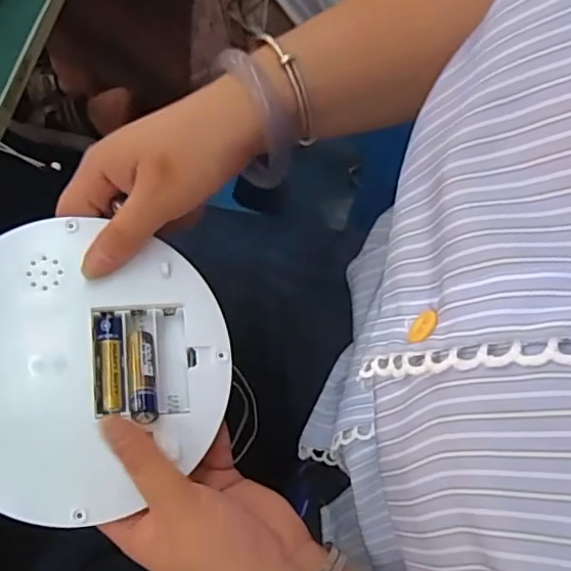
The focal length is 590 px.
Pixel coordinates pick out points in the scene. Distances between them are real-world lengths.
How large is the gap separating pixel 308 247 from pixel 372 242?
0.141 metres

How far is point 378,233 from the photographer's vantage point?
39.6 centimetres

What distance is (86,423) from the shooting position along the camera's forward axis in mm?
270

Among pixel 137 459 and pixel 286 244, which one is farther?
pixel 286 244

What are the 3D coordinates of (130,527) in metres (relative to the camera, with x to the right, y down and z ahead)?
(-0.073, 0.115, 0.261)

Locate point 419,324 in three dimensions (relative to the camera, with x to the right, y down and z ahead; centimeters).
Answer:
(4.5, 1.4, 20.9)

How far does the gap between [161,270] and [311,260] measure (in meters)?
0.236

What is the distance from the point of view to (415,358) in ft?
0.663

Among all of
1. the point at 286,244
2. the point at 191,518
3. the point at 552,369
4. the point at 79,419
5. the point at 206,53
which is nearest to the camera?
the point at 552,369

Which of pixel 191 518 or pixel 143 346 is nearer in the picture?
pixel 191 518

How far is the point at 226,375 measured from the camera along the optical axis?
0.955 feet

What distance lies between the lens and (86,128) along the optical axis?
3.796 feet

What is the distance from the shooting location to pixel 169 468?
0.245 metres

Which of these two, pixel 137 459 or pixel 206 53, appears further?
pixel 206 53

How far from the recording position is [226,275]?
513mm

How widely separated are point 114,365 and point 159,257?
0.199ft

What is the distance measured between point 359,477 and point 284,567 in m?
0.064

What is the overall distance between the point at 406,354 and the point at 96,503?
160 mm

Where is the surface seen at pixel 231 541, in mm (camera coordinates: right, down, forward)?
(-22, 109, 239)

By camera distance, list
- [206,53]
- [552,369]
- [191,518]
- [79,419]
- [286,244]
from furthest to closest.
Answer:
[206,53] > [286,244] > [79,419] > [191,518] > [552,369]

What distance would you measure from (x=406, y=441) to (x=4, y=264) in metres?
0.211

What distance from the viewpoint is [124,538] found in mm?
262

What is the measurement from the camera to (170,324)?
0.304m
